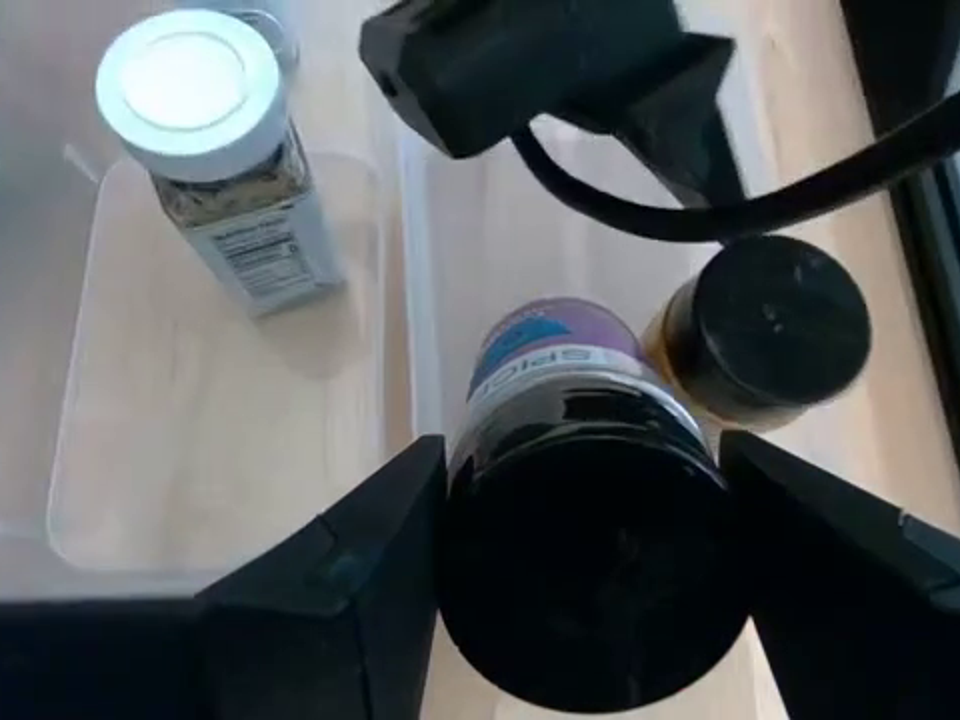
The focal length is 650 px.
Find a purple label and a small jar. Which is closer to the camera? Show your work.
Purple label: at (561, 321), depth ≈ 12.7 cm
Small jar: at (757, 339), depth ≈ 15.7 cm
Compare the depths: 12.7 < 15.7
Closer to the camera: purple label
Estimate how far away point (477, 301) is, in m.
0.276
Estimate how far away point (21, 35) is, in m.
0.302
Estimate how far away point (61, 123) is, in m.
0.288
